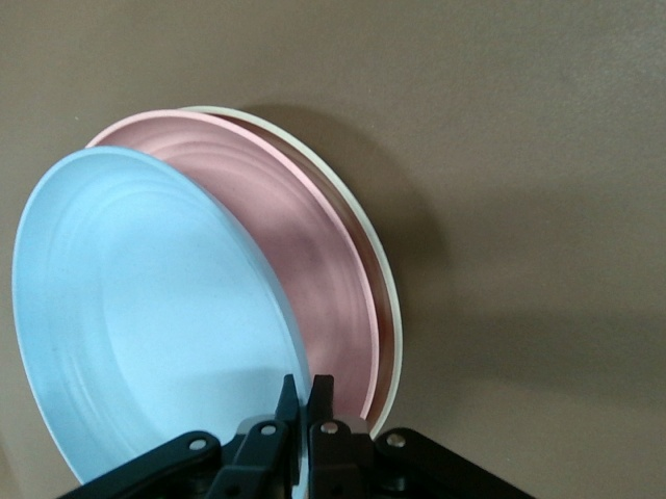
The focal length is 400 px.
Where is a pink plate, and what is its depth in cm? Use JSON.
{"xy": [295, 224], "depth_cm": 19.8}
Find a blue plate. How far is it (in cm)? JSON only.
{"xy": [158, 332], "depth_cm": 22.8}
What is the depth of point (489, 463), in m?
0.183
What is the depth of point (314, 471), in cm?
9.2
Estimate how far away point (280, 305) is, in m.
0.149
